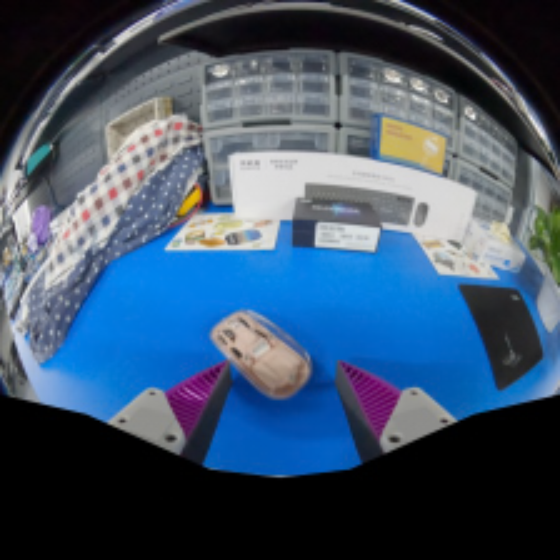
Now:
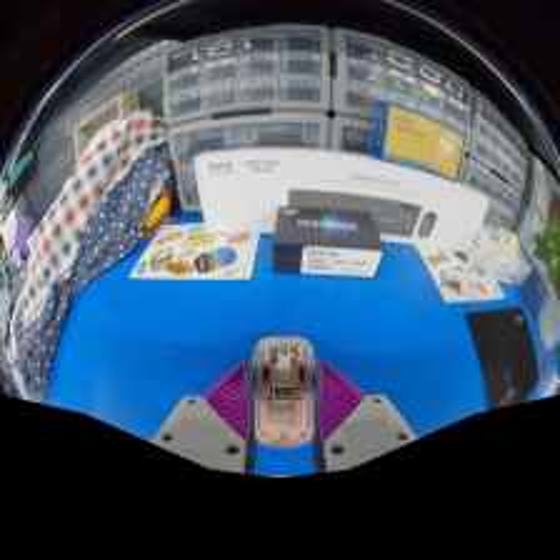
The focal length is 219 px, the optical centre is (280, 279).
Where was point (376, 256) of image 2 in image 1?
[375, 231]
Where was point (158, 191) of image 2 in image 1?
[193, 183]
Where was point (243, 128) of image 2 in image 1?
[268, 135]
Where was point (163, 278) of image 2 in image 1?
[197, 250]
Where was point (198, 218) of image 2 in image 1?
[226, 209]
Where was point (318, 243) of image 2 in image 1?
[328, 220]
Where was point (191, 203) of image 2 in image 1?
[220, 197]
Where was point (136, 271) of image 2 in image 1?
[171, 245]
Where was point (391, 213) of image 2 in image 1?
[388, 204]
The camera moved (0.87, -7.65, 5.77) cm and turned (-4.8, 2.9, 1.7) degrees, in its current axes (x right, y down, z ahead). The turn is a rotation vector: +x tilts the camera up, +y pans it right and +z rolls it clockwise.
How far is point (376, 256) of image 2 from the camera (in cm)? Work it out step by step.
Match in image 1: (375, 231)
Lens distortion: too large to triangulate
Estimated depth: about 26.1 cm
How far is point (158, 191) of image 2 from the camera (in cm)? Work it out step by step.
Match in image 1: (193, 183)
Lens distortion: too large to triangulate
Estimated depth: about 34.6 cm
